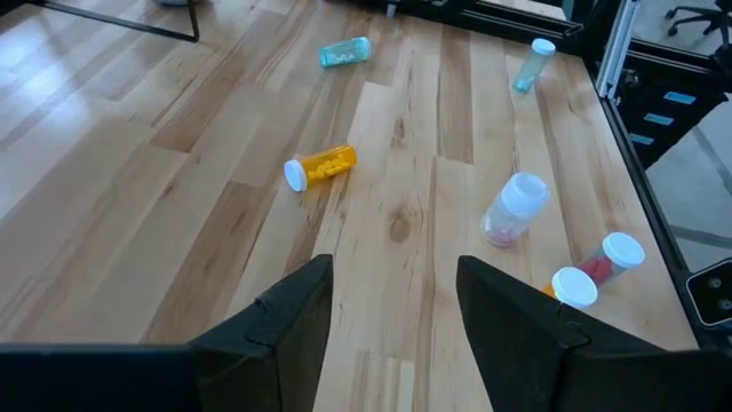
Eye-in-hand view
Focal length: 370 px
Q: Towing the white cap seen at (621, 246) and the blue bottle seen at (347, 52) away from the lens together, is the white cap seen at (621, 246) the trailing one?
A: yes
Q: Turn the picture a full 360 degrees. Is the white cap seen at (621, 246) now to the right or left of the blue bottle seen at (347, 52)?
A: right
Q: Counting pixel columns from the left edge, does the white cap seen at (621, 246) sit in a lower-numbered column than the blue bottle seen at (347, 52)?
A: no
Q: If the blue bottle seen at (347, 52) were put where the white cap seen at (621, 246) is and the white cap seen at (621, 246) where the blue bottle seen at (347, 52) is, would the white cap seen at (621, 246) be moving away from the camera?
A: yes
